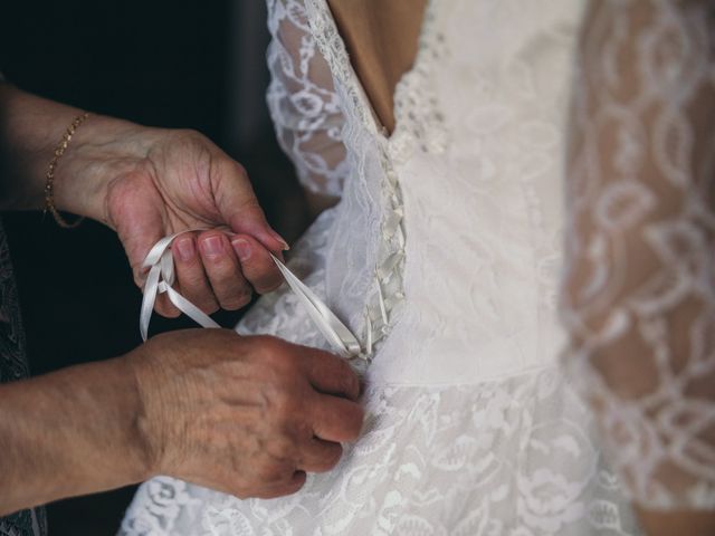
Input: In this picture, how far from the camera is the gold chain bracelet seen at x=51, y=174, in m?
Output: The depth is 0.67m.
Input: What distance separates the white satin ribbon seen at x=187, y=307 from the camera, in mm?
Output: 570mm or so.
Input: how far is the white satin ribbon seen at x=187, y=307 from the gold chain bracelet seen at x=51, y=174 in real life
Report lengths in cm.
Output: The distance is about 15cm.
